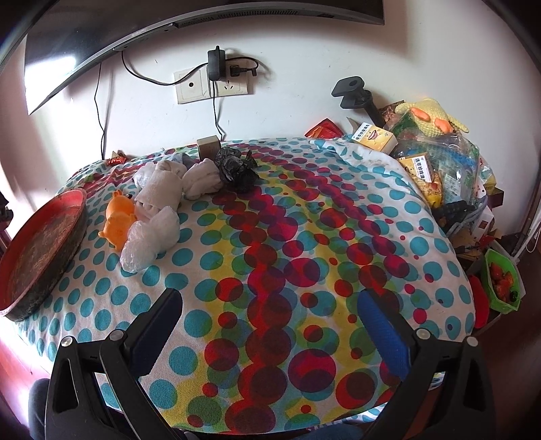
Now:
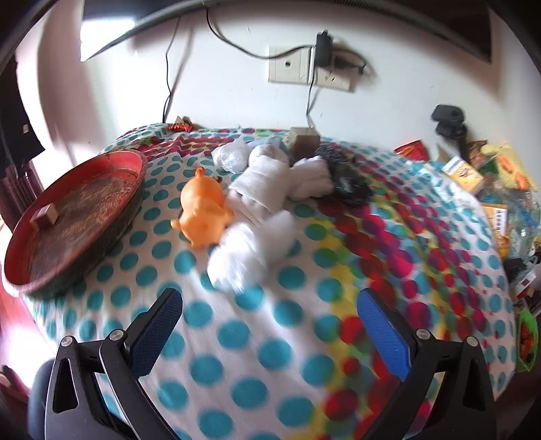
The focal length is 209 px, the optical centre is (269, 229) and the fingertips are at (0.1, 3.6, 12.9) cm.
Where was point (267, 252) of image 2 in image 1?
[156, 239]
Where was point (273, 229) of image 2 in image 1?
[157, 221]
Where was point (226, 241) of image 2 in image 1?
[129, 237]
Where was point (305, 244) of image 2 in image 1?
[195, 230]
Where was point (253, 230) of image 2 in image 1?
[142, 224]
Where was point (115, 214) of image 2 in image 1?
[64, 238]
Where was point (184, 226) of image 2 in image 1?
[105, 234]
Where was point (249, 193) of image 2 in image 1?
[146, 201]
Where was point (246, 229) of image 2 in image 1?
[138, 225]
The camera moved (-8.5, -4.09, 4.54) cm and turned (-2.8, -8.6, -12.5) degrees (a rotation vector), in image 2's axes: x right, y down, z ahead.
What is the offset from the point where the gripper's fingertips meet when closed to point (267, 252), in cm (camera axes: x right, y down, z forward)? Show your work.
Same point in image 1: (156, 239)
Lens distortion: too large to triangulate
Depth by eye ≈ 15.8 cm
Right of the camera = (x − centre x) × depth ÷ focal length = (267 − 269) × 15.8 ÷ 209 = -0.2 cm
Down from the camera = (y − centre y) × depth ÷ focal length = (252 − 229) × 15.8 ÷ 209 = 1.7 cm
Offset = (right, down, depth) − fingertips = (-0.2, 1.7, 15.8) − (0.1, 3.6, 12.9) = (-0.3, -1.9, 2.9) cm
Between the fingers? no
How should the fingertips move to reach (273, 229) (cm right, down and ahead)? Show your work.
Same point in image 1: (157, 221)
Lens distortion: too large to triangulate
Depth by eye ≈ 16.7 cm
Right of the camera = (x − centre x) × depth ÷ focal length = (273 − 269) × 16.7 ÷ 209 = 0.3 cm
Down from the camera = (y − centre y) × depth ÷ focal length = (229 − 229) × 16.7 ÷ 209 = 0.0 cm
Offset = (right, down, depth) − fingertips = (0.3, 0.0, 16.7) − (0.1, 3.6, 12.9) = (0.2, -3.6, 3.8) cm
Between the fingers? no
